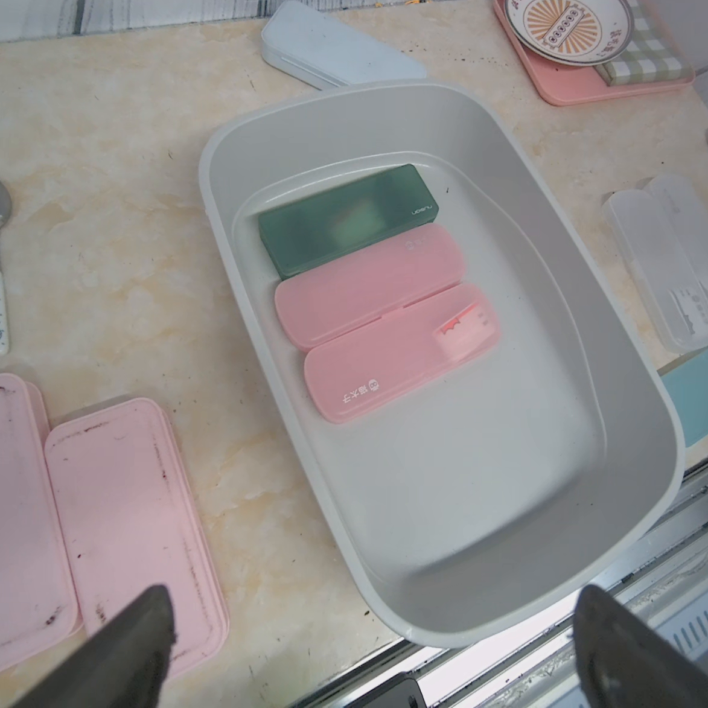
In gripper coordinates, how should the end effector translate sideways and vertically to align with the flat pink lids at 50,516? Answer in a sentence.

You'd move 23.5 centimeters left and 14.6 centimeters down.

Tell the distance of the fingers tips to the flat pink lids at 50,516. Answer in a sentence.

It's 32.2 centimeters.

